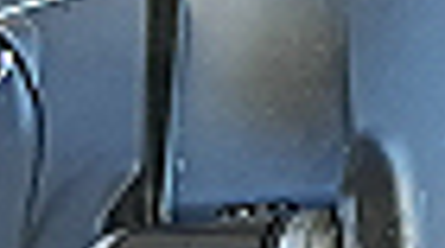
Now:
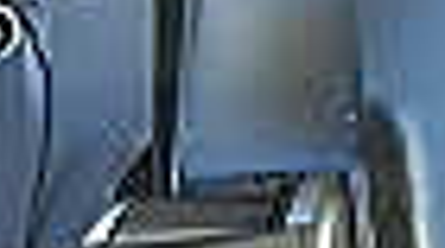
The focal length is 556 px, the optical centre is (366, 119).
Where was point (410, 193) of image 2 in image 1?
[397, 226]
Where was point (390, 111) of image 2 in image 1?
[381, 142]
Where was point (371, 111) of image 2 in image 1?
[361, 142]
